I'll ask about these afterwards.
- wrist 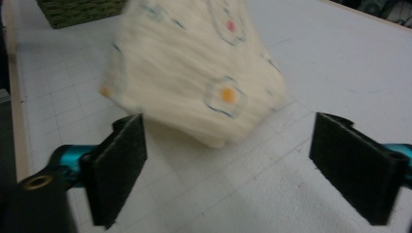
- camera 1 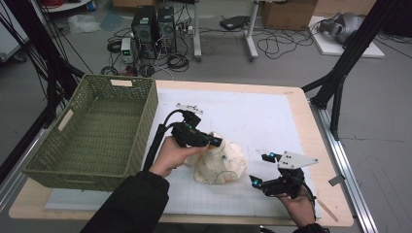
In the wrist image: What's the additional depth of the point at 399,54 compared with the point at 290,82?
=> About 4.0cm.
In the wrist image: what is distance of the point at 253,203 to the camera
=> Close to 14.9cm.
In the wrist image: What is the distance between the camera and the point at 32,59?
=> It's roughly 27.4cm from the lens.
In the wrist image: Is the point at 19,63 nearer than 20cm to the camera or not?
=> Nope.
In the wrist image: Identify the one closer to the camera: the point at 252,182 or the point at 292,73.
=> The point at 252,182.
